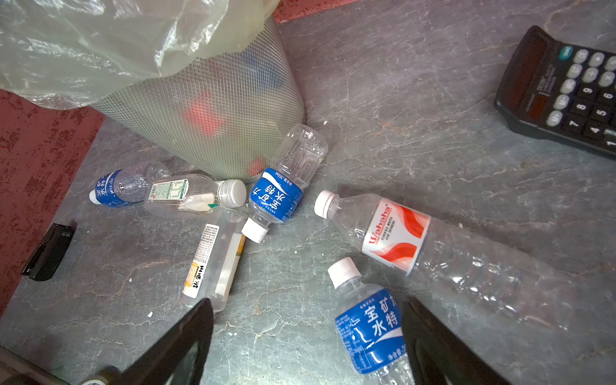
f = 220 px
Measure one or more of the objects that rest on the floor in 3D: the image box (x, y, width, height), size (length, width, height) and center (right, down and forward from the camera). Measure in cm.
- clear plastic bottle: [242, 124, 86, 119], [15.7, 4.9, 6.5], [-2.6, -0.5, 30.1] cm
- blue label plastic bottle: [250, 168, 53, 54], [4.9, 4.7, 6.5], [-3.4, 1.0, 29.8] cm

